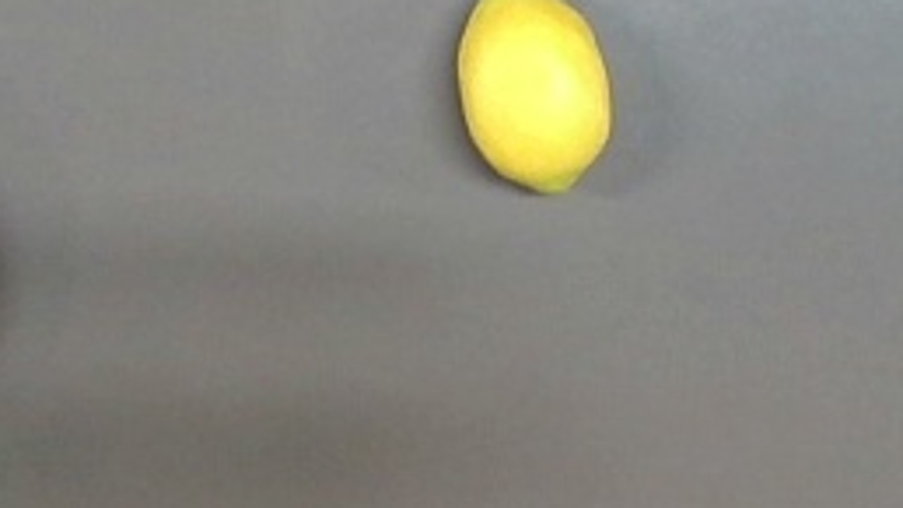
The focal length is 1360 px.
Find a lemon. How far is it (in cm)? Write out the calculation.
Pixel: (533, 71)
Endpoints: (460, 84), (607, 84)
Apparent size = 607 − 460 = 147 px
Real size ≈ 5.9 cm
Depth = focal length × real size / apparent size = 1360 × 5.9 / 147 = 54.6 cm
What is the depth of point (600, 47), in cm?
59.2
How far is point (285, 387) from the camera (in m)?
0.61
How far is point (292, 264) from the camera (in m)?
0.61
